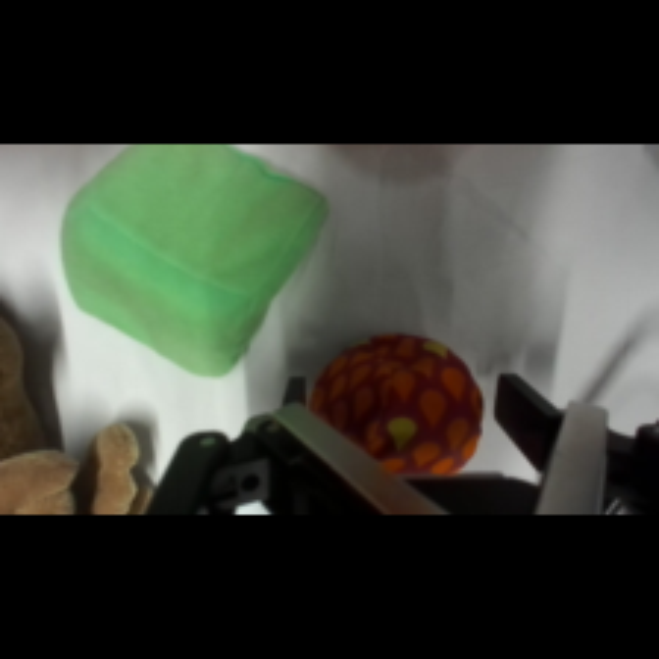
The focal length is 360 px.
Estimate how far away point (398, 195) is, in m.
0.164
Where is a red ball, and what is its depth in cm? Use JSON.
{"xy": [398, 407], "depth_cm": 13.3}
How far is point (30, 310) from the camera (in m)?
0.177
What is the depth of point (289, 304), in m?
0.176
